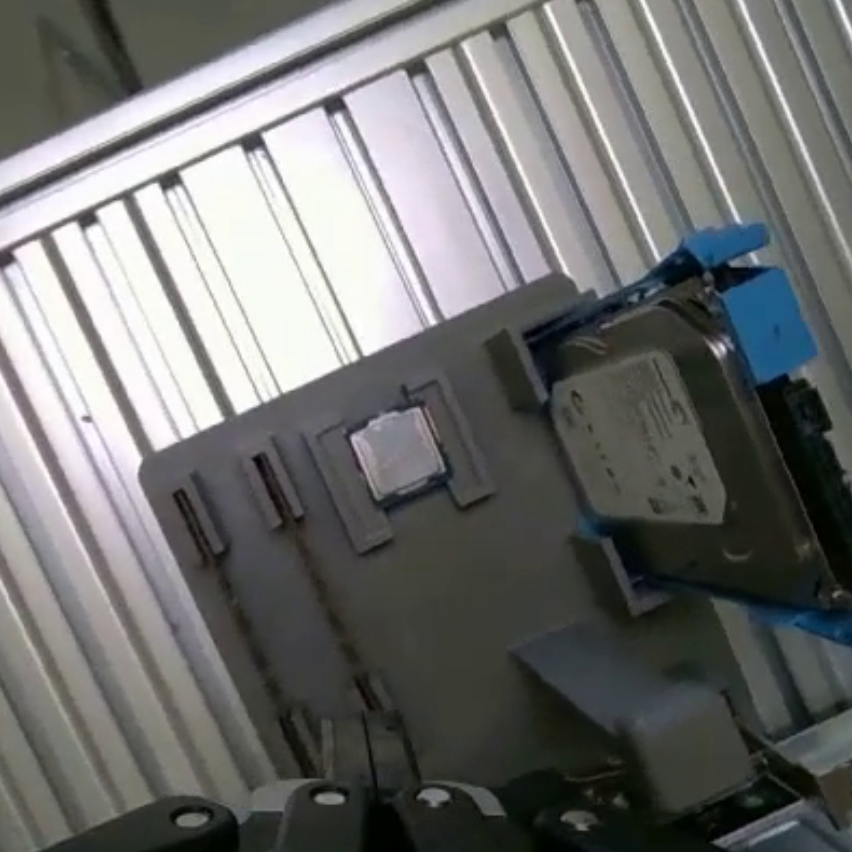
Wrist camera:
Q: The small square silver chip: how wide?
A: 3.3 cm.
